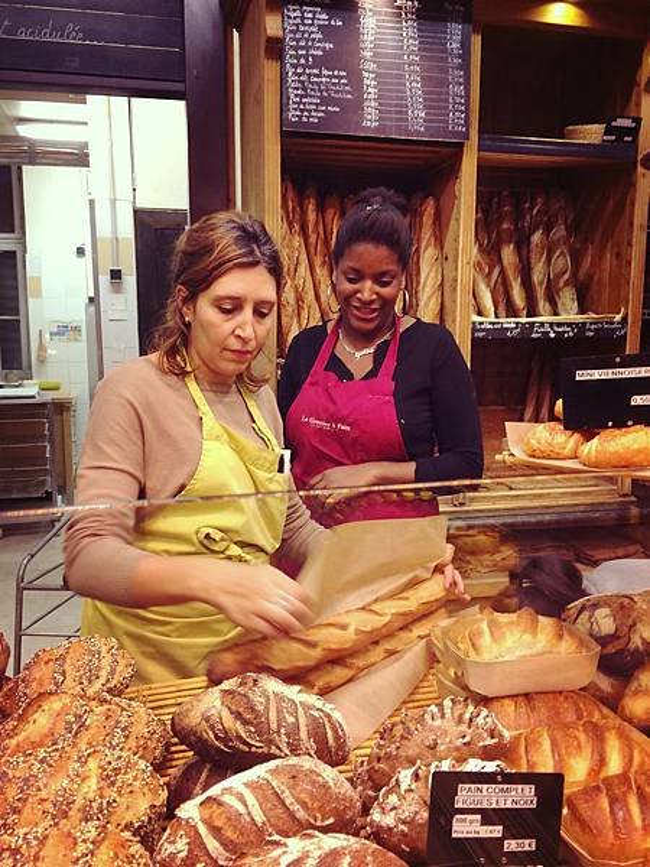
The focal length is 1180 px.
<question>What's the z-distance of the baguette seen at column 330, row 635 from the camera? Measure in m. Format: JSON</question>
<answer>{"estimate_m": 1.704}</answer>
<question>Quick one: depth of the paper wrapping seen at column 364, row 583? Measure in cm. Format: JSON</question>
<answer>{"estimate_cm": 175.1}</answer>
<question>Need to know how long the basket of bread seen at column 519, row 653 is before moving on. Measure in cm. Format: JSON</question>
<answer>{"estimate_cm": 23.0}</answer>
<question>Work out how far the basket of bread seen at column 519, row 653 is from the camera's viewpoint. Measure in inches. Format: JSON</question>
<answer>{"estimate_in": 69.2}</answer>
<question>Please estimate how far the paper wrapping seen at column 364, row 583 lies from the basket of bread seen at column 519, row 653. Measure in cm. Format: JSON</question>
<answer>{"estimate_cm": 25.5}</answer>
